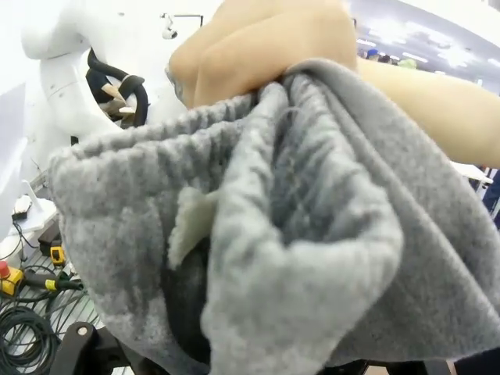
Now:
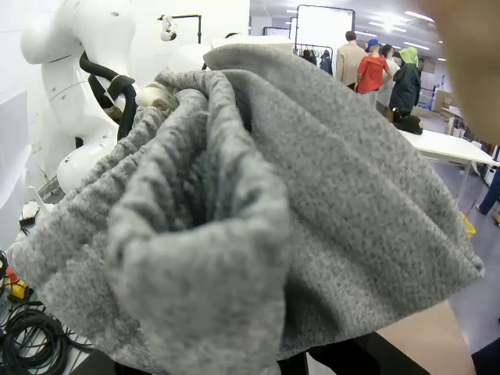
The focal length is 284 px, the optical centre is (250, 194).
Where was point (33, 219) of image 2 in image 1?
[25, 213]
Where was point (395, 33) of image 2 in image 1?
[395, 44]
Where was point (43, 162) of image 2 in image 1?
[36, 155]
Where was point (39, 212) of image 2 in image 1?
[31, 207]
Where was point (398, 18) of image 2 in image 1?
[399, 29]
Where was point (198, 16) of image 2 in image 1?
[201, 16]
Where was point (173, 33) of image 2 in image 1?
[175, 31]
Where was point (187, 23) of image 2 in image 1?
[189, 22]
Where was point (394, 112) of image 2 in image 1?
hidden
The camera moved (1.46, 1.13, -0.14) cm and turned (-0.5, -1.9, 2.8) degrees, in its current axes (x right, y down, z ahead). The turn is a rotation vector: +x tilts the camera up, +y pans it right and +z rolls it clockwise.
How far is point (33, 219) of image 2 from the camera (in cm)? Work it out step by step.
Match in image 1: (25, 213)
Lens distortion: too large to triangulate
Depth ≈ 79.0 cm
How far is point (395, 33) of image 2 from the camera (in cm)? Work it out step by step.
Match in image 1: (395, 44)
Lens distortion: too large to triangulate
Depth ≈ 429.3 cm
